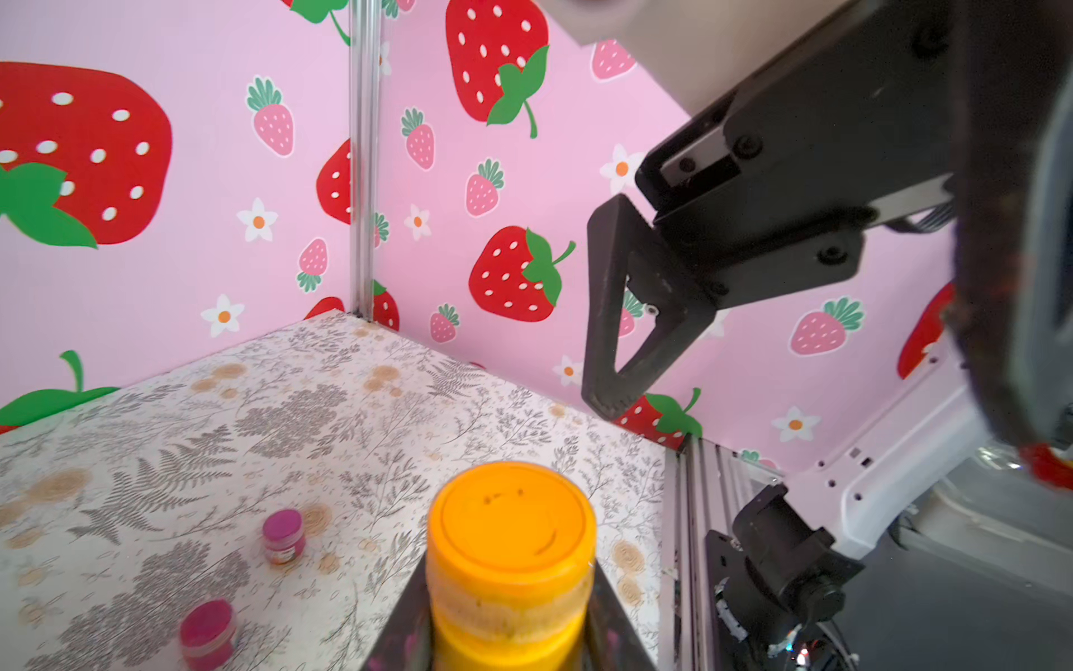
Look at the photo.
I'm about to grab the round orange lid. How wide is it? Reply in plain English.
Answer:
roughly 30 mm
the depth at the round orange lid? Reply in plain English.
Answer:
Approximately 70 mm.
